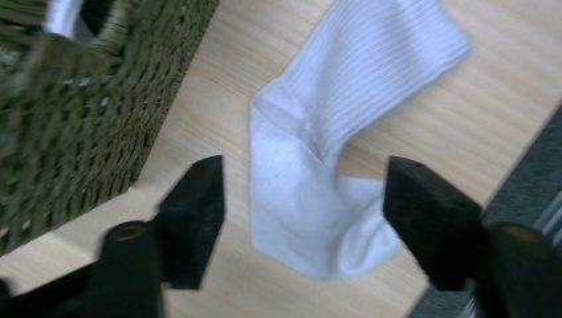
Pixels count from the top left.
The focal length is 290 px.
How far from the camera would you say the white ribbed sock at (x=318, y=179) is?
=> approximately 0.169 m
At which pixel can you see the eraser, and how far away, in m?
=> There isn't an eraser in this view.
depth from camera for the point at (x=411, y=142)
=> approximately 0.183 m
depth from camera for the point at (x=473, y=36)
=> approximately 0.171 m
